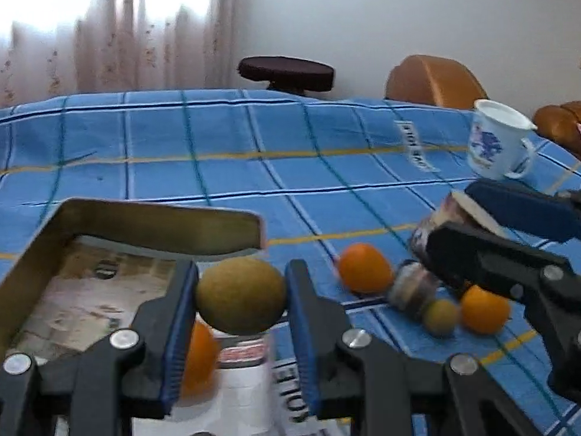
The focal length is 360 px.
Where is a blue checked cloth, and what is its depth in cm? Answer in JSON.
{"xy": [252, 141], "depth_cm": 43.3}
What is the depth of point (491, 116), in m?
0.407
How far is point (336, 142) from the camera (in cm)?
45.6
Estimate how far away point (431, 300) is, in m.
0.206
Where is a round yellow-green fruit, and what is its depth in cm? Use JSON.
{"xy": [241, 299], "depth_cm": 10.2}
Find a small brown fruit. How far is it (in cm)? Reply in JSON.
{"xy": [440, 317], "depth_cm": 19.8}
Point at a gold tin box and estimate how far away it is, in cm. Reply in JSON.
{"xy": [134, 215], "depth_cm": 25.1}
